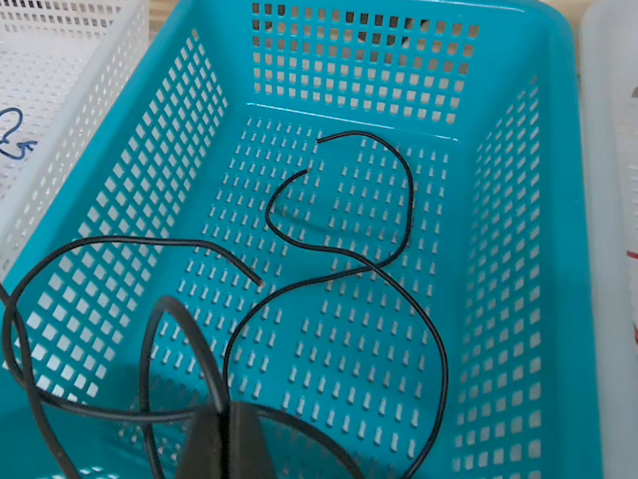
real distance the point at x=332, y=475 to the point at x=514, y=390 (inches):
4.2
farther from camera (the point at x=514, y=390 vs the point at x=276, y=276):
point at x=276, y=276
depth reading for the point at x=471, y=169 (inches):
15.3
camera distance the point at x=278, y=276 minus the point at x=550, y=443 (inches):
5.1
